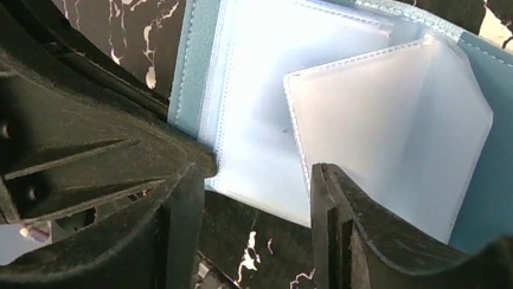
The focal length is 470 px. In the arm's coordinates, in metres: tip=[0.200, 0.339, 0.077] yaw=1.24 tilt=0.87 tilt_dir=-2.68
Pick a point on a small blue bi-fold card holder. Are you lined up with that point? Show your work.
Small blue bi-fold card holder: at (261, 24)
Going straight down, the gripper lands at: (296, 151)
Offset right in the picture ~ -0.017 m
Offset up in the picture ~ 0.043 m
Picture right, in the arm's axes = (cos(yaw), sin(yaw)) = (cos(1.24), sin(1.24)) = (0.325, 0.946)
Picture up, in the arm's axes = (-sin(yaw), cos(yaw)) = (-0.946, 0.325)
Move = offset right * picture right + offset up * picture up = -0.017 * (0.325, 0.946) + 0.043 * (-0.946, 0.325) = (-0.046, -0.002) m
Target = tip + move = (0.200, 0.339) + (-0.046, -0.002) = (0.154, 0.337) m
Distance to move = sqrt((-0.046)**2 + (-0.002)**2) = 0.046 m
Lined up (within 0.02 m)? 0.046 >= 0.02, so no
